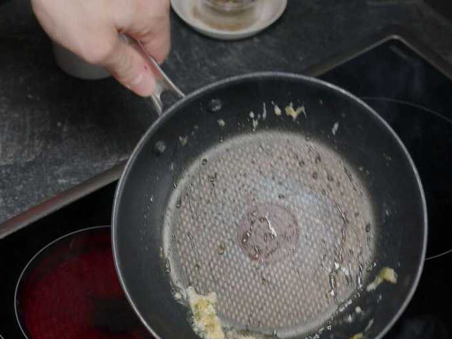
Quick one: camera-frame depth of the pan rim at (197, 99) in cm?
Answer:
139
